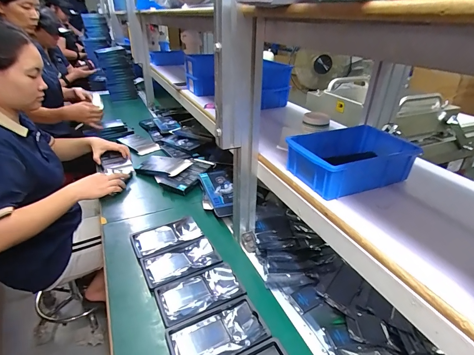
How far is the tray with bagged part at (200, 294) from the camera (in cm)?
57.5
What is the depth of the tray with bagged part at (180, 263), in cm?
64.6
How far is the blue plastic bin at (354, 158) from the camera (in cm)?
52.1
